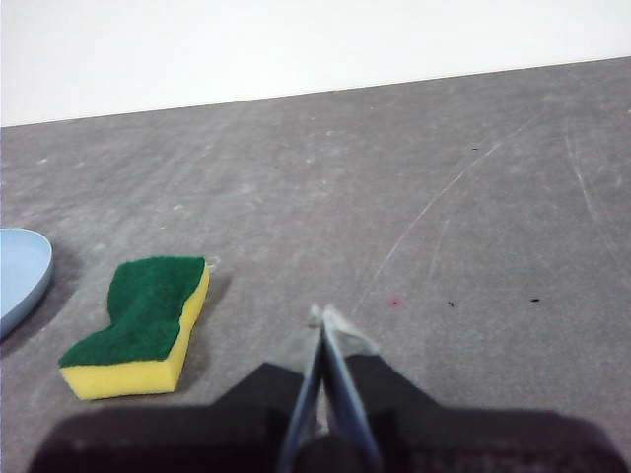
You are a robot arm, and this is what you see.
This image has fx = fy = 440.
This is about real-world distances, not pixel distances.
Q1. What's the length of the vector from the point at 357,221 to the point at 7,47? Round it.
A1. 75 centimetres

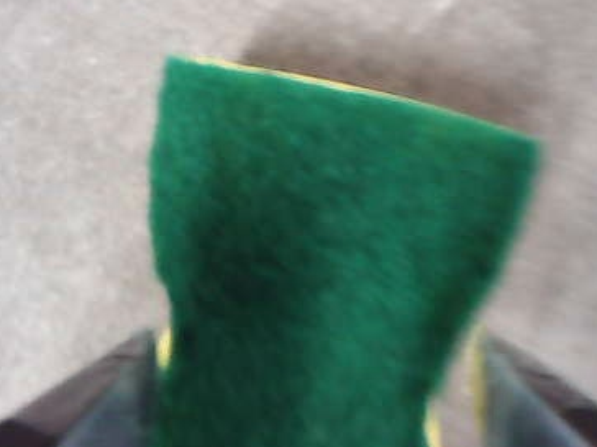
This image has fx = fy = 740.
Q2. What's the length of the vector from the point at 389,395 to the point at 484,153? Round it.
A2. 4 centimetres

